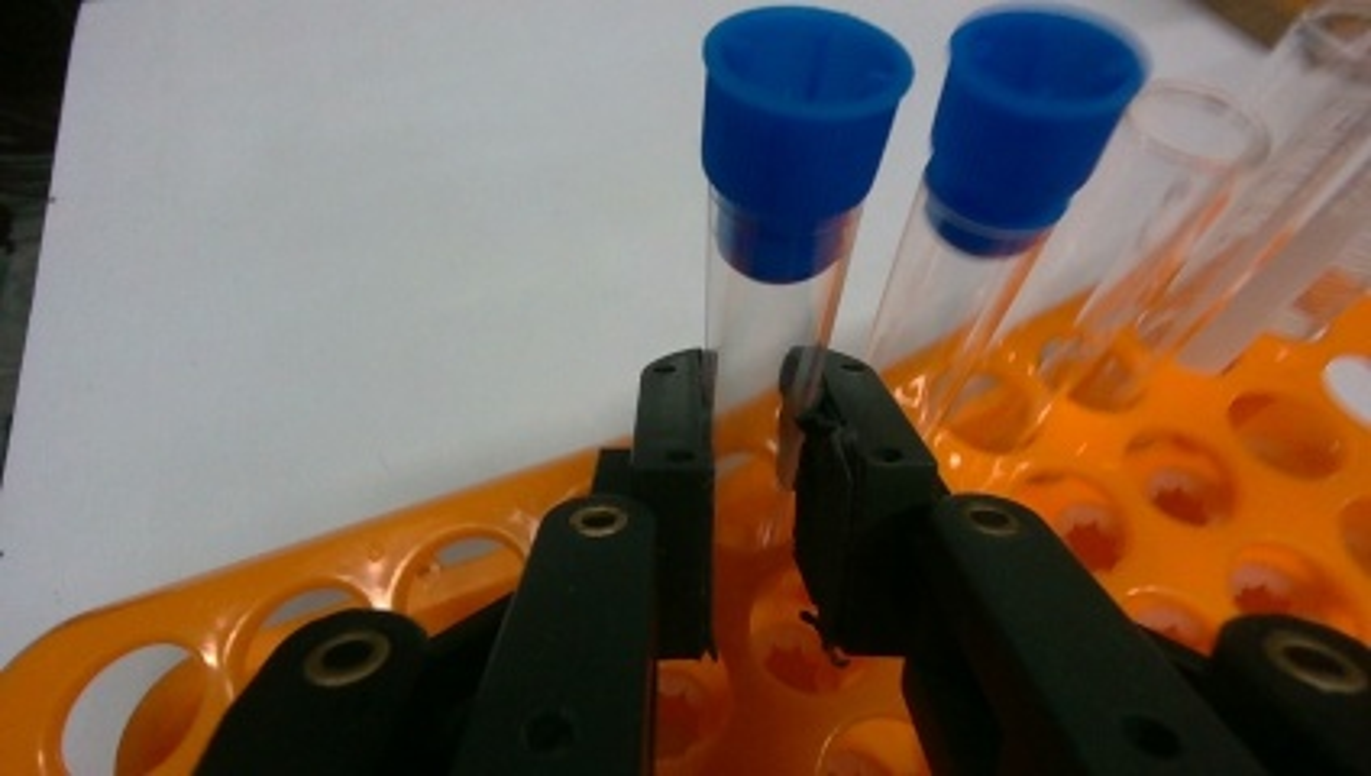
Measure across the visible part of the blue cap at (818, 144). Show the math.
Real size ≈ 1.5 cm
Edge pixels: (702, 140), (883, 147)
Size in the image = √((883 − 702)² + (147 − 140)²) = 181 px
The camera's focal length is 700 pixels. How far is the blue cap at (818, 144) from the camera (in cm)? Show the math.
Distance = focal length × real size / size in the image = 700 × 1.5 / 181 = 5.8 cm
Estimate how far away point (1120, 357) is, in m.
0.119
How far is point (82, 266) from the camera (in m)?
0.202
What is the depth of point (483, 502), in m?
0.111
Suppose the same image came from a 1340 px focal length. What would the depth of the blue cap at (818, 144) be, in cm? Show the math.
Distance = focal length × real size / size in the image = 1340 × 1.5 / 181 = 11.1 cm
